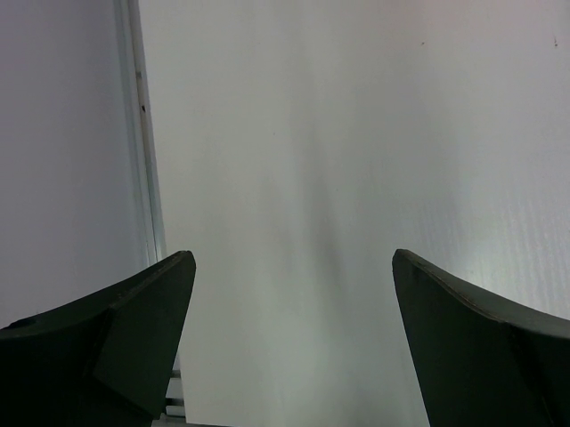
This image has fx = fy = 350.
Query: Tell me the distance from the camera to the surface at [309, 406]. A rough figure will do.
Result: 29 cm
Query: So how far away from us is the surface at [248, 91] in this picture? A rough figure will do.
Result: 32 cm
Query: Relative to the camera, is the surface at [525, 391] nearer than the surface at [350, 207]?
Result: yes
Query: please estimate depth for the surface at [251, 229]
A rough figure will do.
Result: 32 cm
